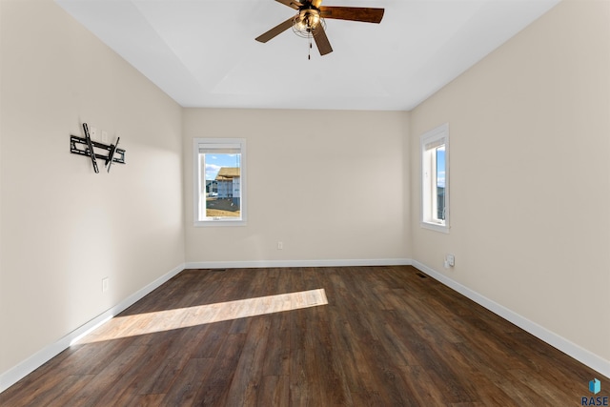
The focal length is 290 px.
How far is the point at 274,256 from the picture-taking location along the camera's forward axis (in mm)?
4918

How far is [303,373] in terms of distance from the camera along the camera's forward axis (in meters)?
1.96

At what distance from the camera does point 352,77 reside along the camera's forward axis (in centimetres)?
389

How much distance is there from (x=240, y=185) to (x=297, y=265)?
1.65 m

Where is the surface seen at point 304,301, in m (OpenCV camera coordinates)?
(-0.01, 1.10, 3.30)

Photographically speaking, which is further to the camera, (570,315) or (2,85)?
(570,315)

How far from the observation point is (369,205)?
4984mm

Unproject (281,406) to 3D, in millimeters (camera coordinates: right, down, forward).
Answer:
(-131, 1137, 1645)

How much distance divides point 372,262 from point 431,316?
6.94 ft

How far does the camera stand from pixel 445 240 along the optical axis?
154 inches

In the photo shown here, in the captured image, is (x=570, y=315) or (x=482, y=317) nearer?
(x=570, y=315)

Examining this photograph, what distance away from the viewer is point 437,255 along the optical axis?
13.6 ft

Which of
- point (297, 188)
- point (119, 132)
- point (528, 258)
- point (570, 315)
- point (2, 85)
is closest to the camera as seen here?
point (2, 85)

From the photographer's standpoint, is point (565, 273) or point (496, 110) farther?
point (496, 110)

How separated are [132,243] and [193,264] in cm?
162

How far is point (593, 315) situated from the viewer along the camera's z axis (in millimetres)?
2021

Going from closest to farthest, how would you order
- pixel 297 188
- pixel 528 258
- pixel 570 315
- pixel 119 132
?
pixel 570 315, pixel 528 258, pixel 119 132, pixel 297 188

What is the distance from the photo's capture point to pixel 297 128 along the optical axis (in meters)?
4.92

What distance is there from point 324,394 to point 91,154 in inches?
106

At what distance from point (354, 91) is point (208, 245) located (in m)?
3.32

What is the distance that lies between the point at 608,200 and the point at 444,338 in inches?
58.9

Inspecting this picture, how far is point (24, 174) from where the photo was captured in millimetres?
1973

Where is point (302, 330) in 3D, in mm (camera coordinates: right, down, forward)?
(-21, 1116, 2586)
